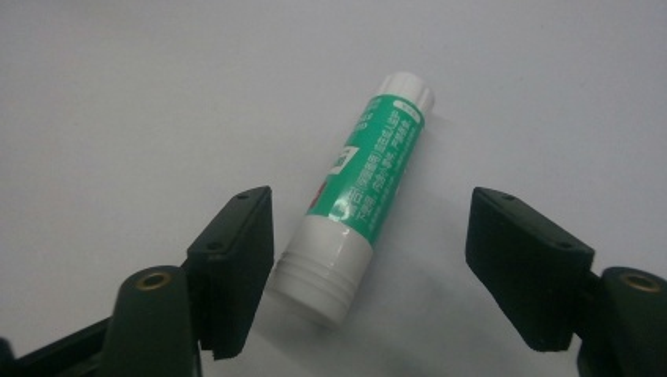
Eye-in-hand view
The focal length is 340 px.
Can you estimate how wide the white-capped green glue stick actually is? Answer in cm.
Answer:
2.2 cm
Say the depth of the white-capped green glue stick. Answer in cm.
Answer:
9.6 cm
